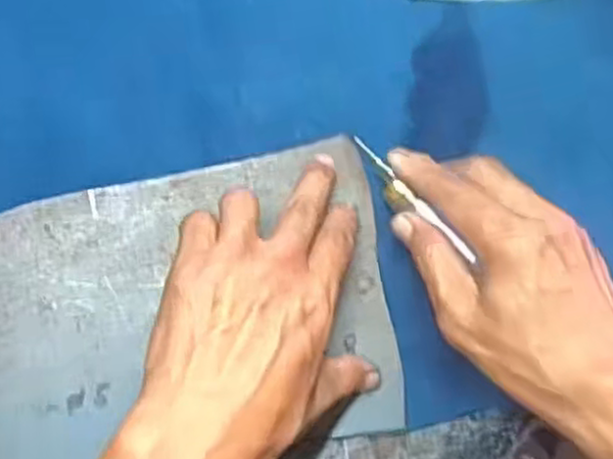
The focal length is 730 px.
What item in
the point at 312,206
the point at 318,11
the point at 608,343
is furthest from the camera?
the point at 318,11

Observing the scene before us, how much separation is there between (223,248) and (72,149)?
117 mm

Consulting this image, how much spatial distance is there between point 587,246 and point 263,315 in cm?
15.0

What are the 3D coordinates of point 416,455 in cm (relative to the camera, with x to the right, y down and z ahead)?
(5.8, 12.0, 41.1)

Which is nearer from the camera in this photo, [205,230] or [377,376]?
[205,230]

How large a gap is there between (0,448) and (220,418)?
15.7 centimetres

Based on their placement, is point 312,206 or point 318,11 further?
point 318,11

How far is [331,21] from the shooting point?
40.7cm

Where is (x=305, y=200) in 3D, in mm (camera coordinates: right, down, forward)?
(-1, -15, 367)

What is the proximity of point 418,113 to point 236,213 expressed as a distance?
0.130 meters

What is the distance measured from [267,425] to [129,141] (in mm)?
174

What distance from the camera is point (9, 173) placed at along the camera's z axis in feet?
1.254

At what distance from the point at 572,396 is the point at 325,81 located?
0.201 meters

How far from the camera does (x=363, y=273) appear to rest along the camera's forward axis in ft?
1.334

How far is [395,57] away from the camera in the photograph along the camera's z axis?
0.409m

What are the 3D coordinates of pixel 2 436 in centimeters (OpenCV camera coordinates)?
(-15.8, 10.6, 38.1)

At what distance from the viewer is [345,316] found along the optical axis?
0.408 meters

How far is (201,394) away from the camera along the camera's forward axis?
295 mm

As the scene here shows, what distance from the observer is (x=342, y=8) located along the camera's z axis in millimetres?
407

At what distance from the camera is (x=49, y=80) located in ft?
1.261

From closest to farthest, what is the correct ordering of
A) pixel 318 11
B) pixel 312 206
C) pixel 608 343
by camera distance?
pixel 608 343, pixel 312 206, pixel 318 11

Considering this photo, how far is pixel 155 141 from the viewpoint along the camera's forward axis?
1.292 ft
